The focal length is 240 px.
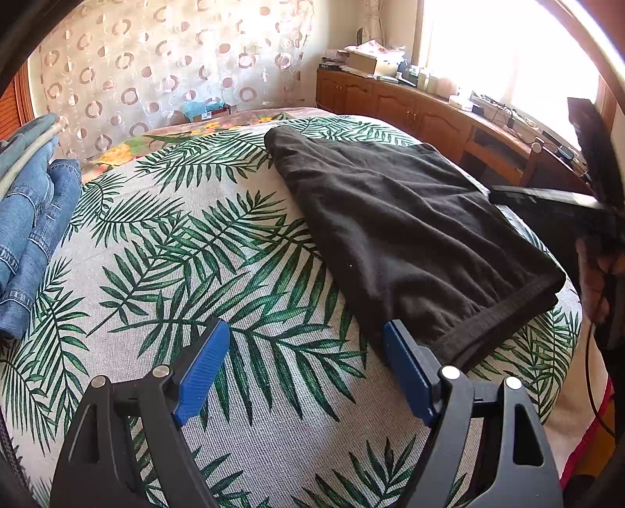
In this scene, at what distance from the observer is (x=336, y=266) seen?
147 millimetres

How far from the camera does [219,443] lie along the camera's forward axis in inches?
3.30

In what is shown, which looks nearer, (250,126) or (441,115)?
(250,126)

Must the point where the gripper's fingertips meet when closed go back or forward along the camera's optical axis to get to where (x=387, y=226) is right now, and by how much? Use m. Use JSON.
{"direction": "forward", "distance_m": 0.028}

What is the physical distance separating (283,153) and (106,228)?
190 mm

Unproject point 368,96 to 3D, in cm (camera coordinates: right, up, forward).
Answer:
(43.3, 118.4, 137.7)

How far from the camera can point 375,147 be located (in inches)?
10.55

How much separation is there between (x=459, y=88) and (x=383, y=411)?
1.732 meters

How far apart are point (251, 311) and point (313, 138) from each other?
0.245m

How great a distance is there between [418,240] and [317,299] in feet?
0.267

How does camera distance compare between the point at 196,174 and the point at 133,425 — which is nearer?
the point at 133,425

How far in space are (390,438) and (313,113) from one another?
4.771 ft

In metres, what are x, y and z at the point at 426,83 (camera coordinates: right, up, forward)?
(0.830, 1.248, 1.173)

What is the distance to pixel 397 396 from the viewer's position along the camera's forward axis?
0.103m

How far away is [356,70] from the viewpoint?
1354 mm

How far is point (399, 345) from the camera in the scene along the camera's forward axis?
0.090m

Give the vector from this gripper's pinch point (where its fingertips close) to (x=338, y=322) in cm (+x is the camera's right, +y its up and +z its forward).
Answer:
(1.8, 0.2, 0.0)

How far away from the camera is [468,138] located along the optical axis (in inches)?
36.85

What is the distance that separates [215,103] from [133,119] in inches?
26.58

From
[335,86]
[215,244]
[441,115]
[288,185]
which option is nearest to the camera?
[215,244]

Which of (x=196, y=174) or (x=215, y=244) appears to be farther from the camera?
(x=196, y=174)

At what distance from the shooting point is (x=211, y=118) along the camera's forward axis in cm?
142.1

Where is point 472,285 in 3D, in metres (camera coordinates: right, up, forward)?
(0.112, -0.015, 0.135)

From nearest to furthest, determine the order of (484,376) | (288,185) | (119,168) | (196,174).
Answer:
(484,376) < (288,185) < (196,174) < (119,168)

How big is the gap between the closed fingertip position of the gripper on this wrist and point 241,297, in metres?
0.041

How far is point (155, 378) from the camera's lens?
0.212 feet

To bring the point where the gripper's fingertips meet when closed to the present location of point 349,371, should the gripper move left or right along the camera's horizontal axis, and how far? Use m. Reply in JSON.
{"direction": "right", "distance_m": 0.022}
